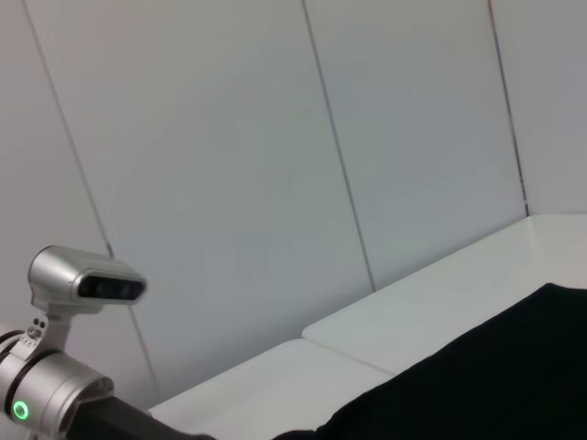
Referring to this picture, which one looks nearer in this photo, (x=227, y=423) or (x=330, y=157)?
(x=227, y=423)

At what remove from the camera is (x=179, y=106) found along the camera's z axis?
81.2 centimetres

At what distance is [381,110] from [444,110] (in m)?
0.14

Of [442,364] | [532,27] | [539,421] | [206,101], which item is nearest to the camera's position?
[539,421]

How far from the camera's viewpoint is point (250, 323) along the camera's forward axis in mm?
898

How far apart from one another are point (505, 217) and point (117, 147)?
762 millimetres

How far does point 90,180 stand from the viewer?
77.0 centimetres

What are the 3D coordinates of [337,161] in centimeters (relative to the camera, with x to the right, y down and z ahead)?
(6.6, -10.2, 94.0)

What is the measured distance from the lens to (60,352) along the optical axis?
0.49 m

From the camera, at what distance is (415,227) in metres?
1.03

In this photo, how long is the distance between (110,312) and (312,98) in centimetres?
45.3

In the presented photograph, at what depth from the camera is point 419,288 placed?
0.93 m

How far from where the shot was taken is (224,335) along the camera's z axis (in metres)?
0.88

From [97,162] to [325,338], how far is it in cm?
41.4

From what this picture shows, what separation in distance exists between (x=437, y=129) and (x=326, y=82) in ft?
0.81

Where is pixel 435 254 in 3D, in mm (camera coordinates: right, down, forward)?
(259, 62, 1057)

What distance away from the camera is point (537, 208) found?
1.13 m

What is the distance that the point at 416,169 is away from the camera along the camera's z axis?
3.332 feet

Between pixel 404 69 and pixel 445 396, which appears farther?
pixel 404 69

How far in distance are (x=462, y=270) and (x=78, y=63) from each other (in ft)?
2.22

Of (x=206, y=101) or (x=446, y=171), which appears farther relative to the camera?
(x=446, y=171)

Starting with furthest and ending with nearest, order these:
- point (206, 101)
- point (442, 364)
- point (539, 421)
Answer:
1. point (206, 101)
2. point (442, 364)
3. point (539, 421)

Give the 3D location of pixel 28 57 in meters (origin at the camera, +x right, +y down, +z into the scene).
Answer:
(-0.346, -0.211, 0.719)
